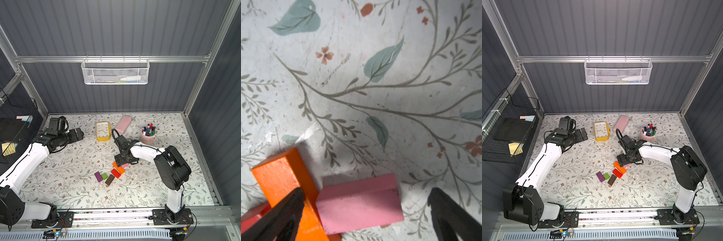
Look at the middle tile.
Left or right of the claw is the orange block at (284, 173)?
Left
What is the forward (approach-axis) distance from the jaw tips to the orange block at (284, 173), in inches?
Roughly 0.2 in
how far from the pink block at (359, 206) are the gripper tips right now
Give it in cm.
Roughly 1.1 cm
